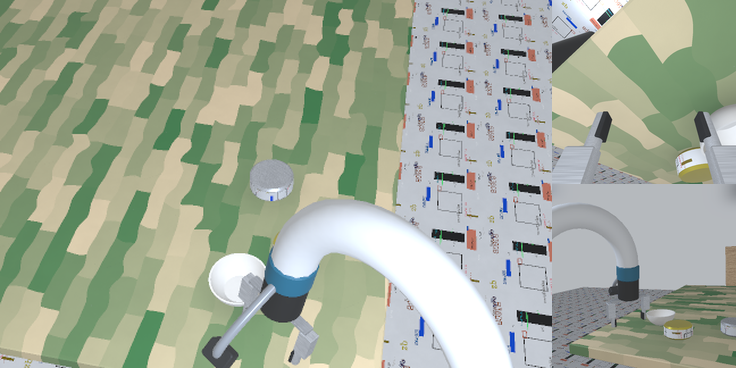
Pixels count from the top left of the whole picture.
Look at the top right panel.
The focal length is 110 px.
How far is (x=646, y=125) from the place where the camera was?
163 millimetres

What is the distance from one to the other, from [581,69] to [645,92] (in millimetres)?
67

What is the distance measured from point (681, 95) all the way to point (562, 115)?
153 millimetres

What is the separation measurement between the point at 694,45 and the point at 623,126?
0.138 metres

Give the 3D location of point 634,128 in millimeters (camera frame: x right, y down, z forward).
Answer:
(-14, 56, 168)

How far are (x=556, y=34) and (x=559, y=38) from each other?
0.070ft

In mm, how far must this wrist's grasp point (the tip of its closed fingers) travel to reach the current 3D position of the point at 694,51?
78

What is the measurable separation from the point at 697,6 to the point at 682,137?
17.8 cm

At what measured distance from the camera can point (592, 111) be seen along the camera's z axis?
146 mm

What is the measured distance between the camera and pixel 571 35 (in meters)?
0.733

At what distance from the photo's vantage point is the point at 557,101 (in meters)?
0.138

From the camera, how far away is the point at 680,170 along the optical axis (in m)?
0.193

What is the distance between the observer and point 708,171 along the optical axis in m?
0.182

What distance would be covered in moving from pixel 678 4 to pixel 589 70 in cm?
9.6

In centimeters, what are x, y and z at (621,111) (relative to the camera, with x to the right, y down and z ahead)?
(-2.8, 2.5, 14.6)

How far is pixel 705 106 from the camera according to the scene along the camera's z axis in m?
0.138

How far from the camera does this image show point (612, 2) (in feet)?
2.046

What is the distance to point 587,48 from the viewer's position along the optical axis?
101mm

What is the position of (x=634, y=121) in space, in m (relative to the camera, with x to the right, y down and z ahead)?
(-0.012, 0.042, 0.158)
